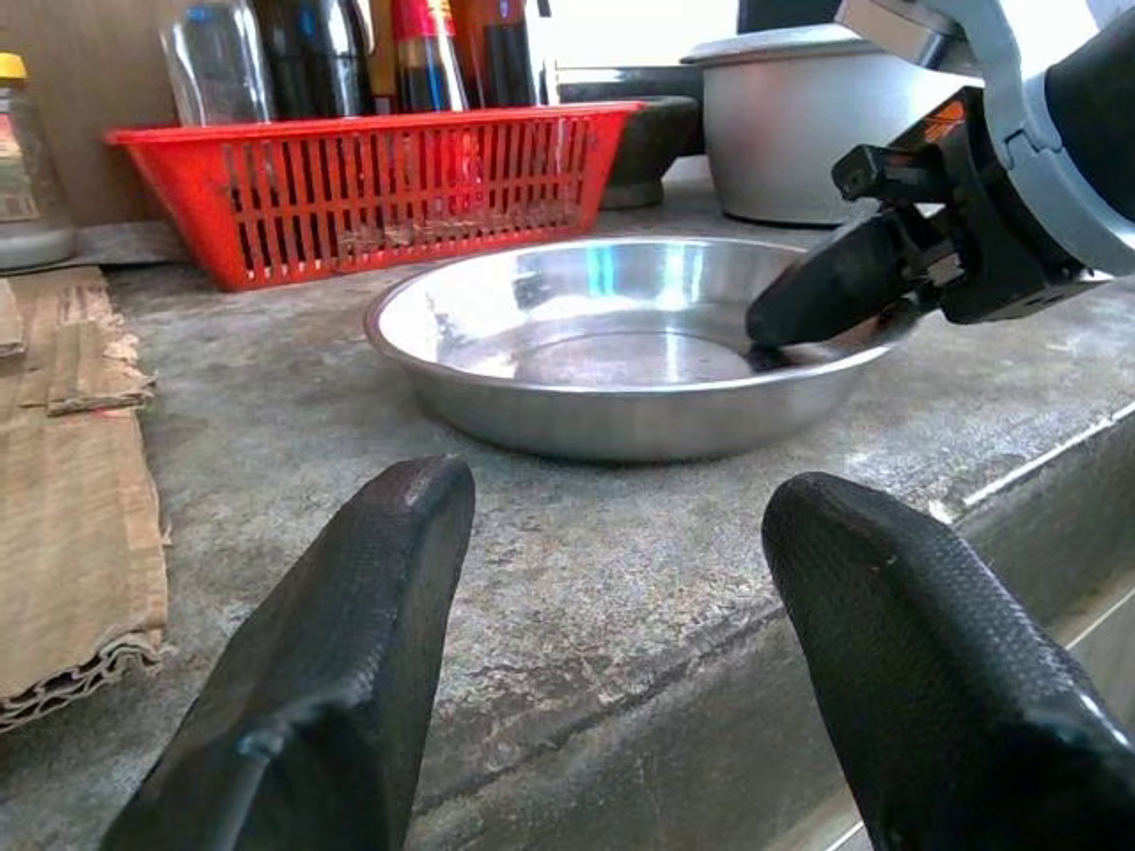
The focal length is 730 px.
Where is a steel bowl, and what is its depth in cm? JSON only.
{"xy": [596, 350], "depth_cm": 27.0}
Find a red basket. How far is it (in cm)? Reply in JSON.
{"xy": [286, 202], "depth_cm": 37.7}
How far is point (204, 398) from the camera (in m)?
0.249
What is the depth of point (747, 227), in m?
0.509
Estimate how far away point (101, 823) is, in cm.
10.1
